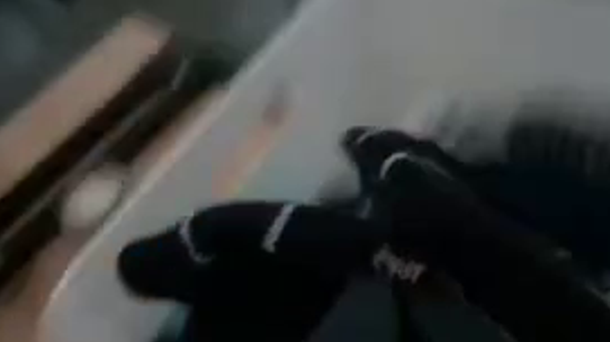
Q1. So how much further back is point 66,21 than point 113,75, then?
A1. 1575 millimeters

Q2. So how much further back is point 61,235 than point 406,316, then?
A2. 600 millimeters

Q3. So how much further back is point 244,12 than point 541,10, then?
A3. 1732 millimeters

